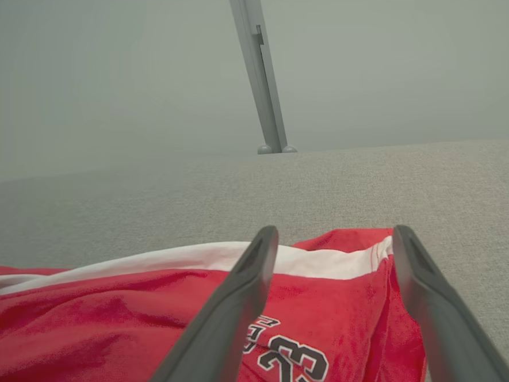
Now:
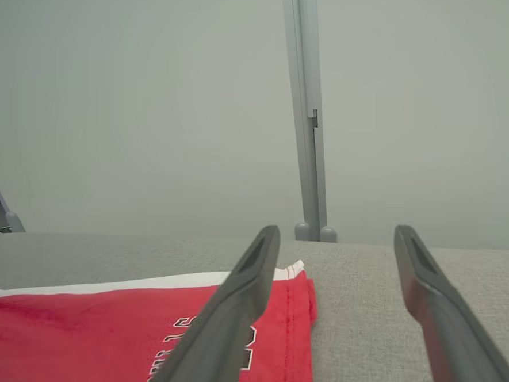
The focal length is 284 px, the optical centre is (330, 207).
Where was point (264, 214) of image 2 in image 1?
[225, 140]
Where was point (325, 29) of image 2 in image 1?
out of view
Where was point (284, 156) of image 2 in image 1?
[234, 77]
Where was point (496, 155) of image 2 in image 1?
[432, 59]
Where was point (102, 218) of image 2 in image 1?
[59, 165]
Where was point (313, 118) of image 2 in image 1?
[258, 34]
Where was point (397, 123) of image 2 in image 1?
[340, 33]
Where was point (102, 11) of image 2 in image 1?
out of view
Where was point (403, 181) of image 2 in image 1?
[352, 93]
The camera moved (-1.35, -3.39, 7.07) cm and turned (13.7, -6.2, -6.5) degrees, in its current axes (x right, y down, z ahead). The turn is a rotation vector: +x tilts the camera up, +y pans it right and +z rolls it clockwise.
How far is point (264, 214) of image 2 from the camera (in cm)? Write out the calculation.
Same point in image 1: (225, 140)
Lens distortion: small
Without the rotation = (225, 140) rotated by (-13.7, 6.2, 6.5) degrees = (265, 201)
Parallax in y = 201 - 214 = -13 px
Pixels from centre = 201 - 207 = -6 px
Depth = (focal length · move down - pixels from centre · move ahead) / parallax = (284 · (-3.39) - (-6) · 7.07) / (-13) = (-962.76 - (-42.42)) / (-13) = -920.34 / (-13) = 70.8 cm
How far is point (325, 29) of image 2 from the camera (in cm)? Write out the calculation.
Same point in image 1: out of view, so can't triangulate
Depth ≈ 51.1 cm
